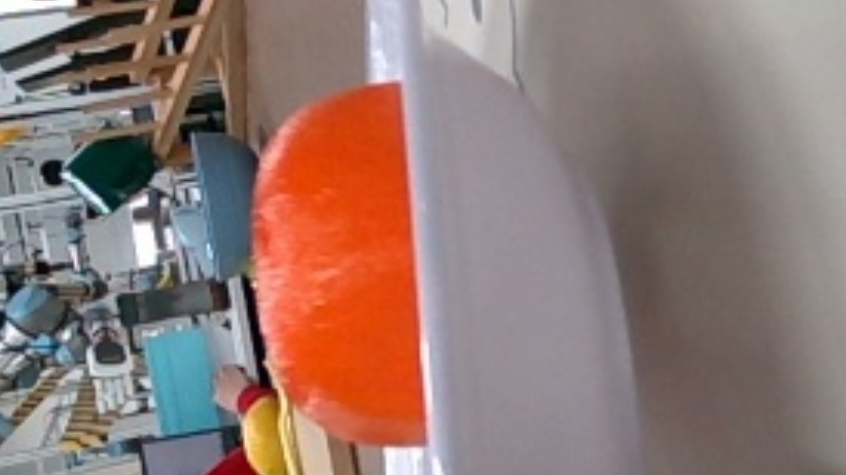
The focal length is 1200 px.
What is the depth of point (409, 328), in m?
0.208
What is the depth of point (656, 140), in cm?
23.3
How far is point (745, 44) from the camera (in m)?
0.193
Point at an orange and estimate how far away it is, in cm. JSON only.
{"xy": [335, 214], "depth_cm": 21.2}
